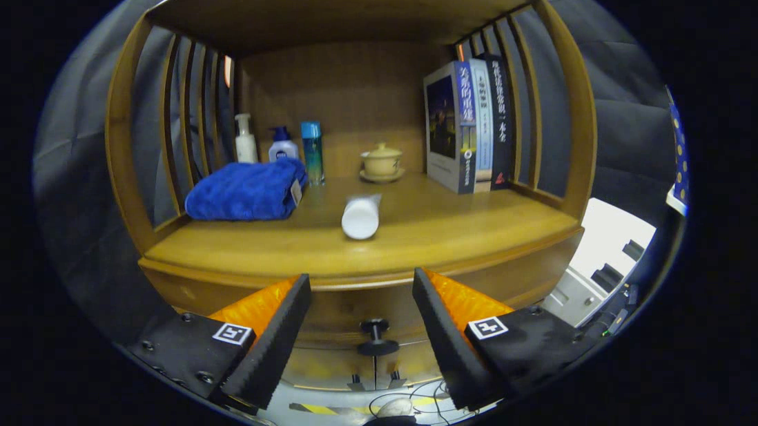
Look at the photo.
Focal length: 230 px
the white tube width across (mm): 41
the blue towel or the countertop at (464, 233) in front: countertop
